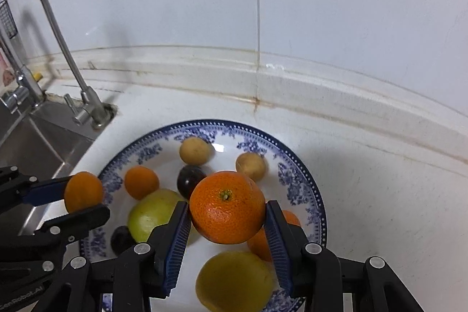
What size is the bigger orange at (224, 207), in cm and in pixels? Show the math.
Actual span ≈ 3.8 cm
Edge pixels: (189, 207), (265, 207)
Apparent span = 265 − 189 = 76 px
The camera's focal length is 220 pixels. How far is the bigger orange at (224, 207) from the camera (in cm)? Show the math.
Distance = focal length × actual span / apparent span = 220 × 3.8 / 76 = 11.0 cm
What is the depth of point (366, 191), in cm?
18.5
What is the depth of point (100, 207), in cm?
13.7
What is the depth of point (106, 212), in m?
0.142
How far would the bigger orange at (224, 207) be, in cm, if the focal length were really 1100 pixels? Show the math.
Distance = focal length × actual span / apparent span = 1100 × 3.8 / 76 = 55.0 cm
